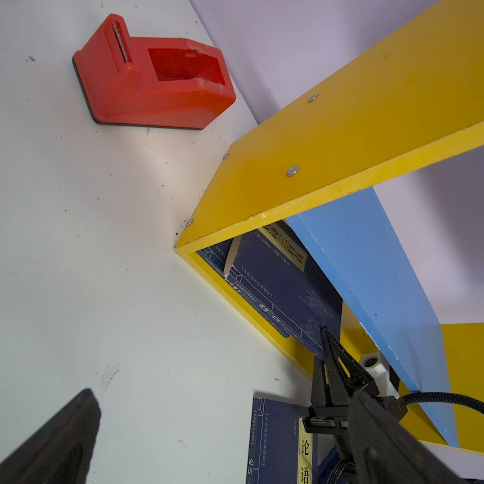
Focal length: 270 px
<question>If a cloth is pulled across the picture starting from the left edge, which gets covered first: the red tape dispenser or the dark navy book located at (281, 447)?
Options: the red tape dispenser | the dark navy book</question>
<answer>the red tape dispenser</answer>
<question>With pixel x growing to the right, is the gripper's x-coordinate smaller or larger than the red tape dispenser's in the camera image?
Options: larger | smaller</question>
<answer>larger</answer>
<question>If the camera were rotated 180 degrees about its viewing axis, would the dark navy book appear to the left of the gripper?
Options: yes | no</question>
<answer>yes</answer>
